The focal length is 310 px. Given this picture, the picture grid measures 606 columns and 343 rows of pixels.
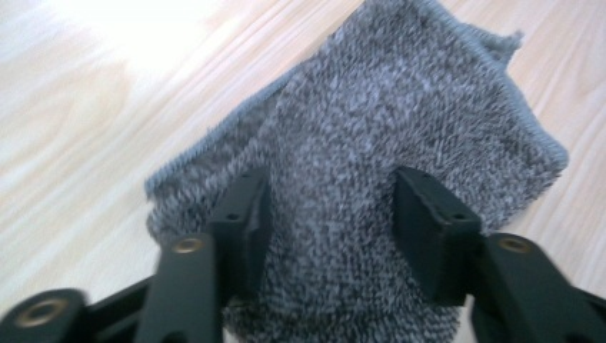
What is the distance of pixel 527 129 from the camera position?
0.387ft

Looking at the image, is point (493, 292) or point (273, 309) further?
point (273, 309)

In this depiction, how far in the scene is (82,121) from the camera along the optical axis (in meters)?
0.138

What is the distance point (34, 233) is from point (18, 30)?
10.6 centimetres

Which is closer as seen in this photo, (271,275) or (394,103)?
(271,275)

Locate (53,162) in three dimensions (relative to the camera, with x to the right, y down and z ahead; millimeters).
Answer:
(-106, -4, 130)

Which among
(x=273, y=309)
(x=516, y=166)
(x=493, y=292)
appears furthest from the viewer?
(x=516, y=166)

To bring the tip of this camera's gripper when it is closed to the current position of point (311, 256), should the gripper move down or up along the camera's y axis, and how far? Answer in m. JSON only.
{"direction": "down", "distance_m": 0.019}

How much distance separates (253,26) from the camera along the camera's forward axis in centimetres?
16.5

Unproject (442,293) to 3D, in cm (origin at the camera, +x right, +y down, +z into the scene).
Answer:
(3.3, 2.9, 7.3)

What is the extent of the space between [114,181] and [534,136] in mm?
169

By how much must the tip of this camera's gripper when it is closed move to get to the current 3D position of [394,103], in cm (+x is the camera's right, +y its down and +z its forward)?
(2.5, -3.3, 0.3)

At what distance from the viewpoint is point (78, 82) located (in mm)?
145

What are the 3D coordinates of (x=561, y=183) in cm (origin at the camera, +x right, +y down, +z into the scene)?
(12.1, 0.6, 14.3)

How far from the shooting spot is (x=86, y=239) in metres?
0.121

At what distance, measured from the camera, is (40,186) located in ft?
0.415

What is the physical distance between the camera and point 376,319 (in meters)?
0.093

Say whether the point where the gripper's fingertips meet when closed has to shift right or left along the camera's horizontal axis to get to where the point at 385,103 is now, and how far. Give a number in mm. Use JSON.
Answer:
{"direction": "right", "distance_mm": 21}

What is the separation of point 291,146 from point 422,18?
75mm

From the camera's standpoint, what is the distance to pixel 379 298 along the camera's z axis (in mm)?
94

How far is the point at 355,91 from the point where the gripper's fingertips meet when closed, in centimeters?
4.1

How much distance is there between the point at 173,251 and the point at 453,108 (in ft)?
0.357

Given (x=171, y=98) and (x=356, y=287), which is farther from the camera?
(x=171, y=98)

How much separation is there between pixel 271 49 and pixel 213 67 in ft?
0.101

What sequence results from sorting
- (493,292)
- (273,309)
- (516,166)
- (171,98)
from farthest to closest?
(171,98) → (516,166) → (273,309) → (493,292)

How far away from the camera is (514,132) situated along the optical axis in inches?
4.65

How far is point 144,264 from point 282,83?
88mm
